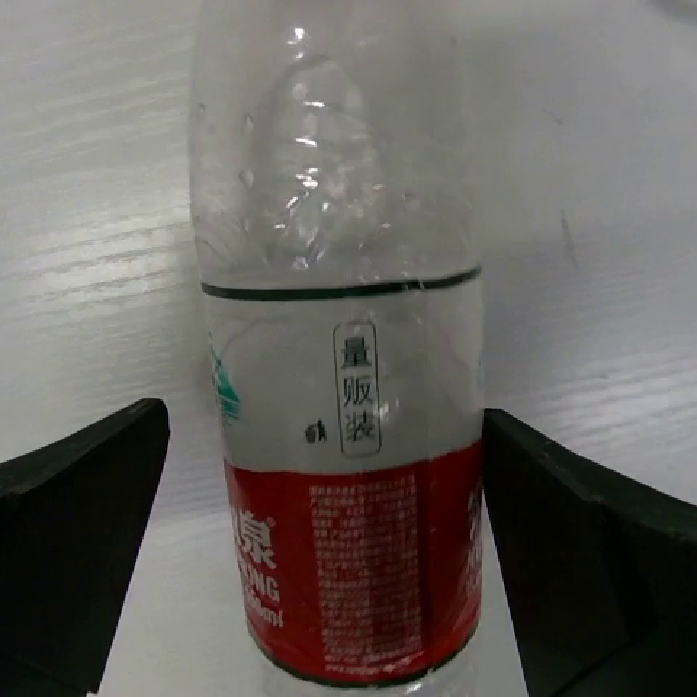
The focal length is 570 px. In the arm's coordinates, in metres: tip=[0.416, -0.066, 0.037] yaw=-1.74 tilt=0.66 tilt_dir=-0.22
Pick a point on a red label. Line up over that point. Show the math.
Red label: pixel (369, 567)
Going straight down, the gripper lands at: (319, 417)
Gap right in the image ≈ 0.010 m
Gap up in the image ≈ -0.019 m
Image right, in the arm's axes = (cos(yaw), sin(yaw)) = (cos(-1.74), sin(-1.74)) = (-0.168, -0.986)
Image up, in the arm's axes = (-sin(yaw), cos(yaw)) = (0.986, -0.168)
Move = gap right × image right + gap up × image up = 0.010 × (-0.168, -0.986) + (-0.019) × (0.986, -0.168) = (-0.020, -0.007) m
Target = tip + move = (0.416, -0.066) + (-0.020, -0.007) = (0.396, -0.073) m
Length of the move = √((-0.020)² + (-0.007)²) = 0.021 m
Lined up already (within 0.02 m)? 0.021 ≥ 0.02, so no
